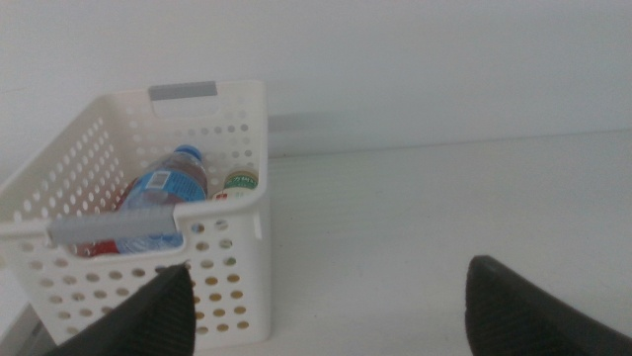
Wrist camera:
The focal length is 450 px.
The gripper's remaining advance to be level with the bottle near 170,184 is 0.248 m.
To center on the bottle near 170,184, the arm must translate left.
